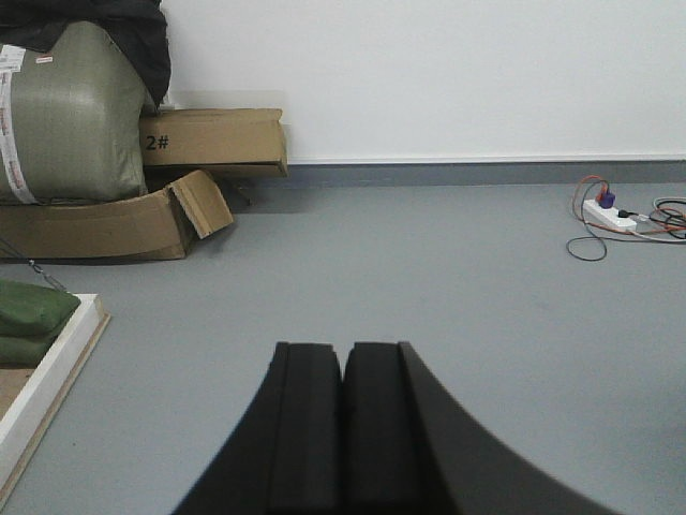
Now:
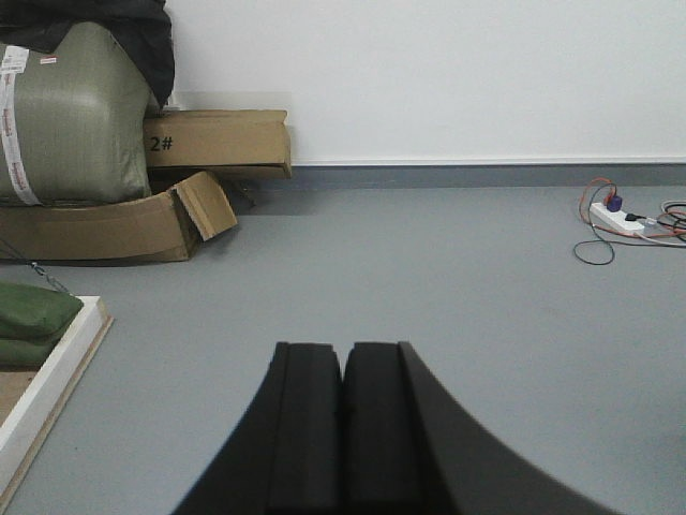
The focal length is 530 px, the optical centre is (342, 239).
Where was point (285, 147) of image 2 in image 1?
[281, 145]
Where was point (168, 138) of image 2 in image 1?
[164, 137]
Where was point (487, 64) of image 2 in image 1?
[481, 63]
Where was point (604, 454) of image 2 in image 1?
[597, 446]
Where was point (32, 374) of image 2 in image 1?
[30, 372]
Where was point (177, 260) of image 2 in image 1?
[173, 258]
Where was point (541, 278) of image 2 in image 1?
[535, 274]
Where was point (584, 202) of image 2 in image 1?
[577, 199]
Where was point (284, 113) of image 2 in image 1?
[279, 111]
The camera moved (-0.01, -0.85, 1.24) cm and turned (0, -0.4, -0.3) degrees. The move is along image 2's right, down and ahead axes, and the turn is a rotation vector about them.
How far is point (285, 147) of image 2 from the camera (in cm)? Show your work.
Match in image 1: (281, 145)
Lens distortion: small
Corrected for the turn = (281, 145) rotated by (0, 0.4, 0.3) degrees = (285, 145)
Shift in y = 145 - 147 = -2 px, too small to triangulate
Estimated depth ≈ 192.2 cm
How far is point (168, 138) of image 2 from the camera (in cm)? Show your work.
Match in image 1: (164, 137)
Lens distortion: small
Corrected for the turn = (164, 137) rotated by (0, 0.4, 0.3) degrees = (169, 136)
Shift in y = 136 - 138 = -2 px, too small to triangulate
Estimated depth ≈ 189.1 cm
